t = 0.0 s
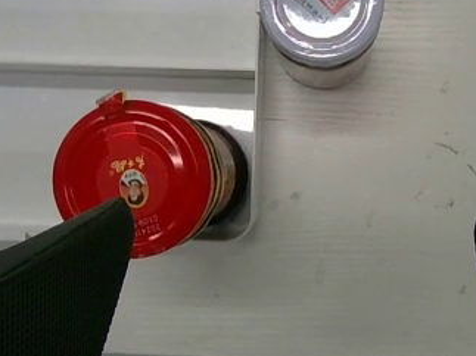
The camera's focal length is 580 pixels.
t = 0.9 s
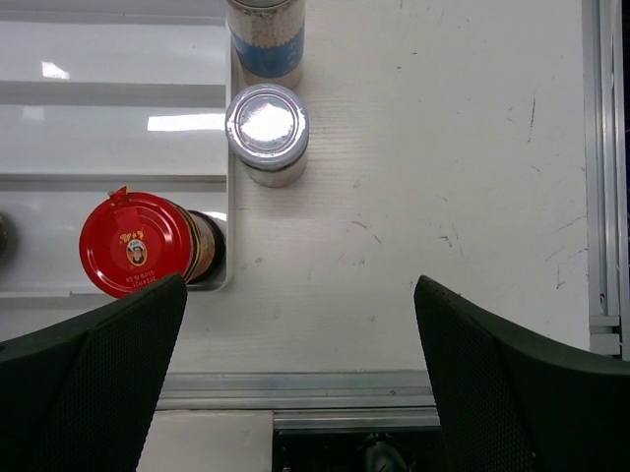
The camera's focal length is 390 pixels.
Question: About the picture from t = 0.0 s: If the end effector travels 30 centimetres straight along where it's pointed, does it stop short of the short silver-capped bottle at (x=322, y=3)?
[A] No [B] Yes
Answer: A

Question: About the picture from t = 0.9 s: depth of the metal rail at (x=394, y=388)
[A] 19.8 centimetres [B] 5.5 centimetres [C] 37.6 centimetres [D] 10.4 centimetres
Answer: C

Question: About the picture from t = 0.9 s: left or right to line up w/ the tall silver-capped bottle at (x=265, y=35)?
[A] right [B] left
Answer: B

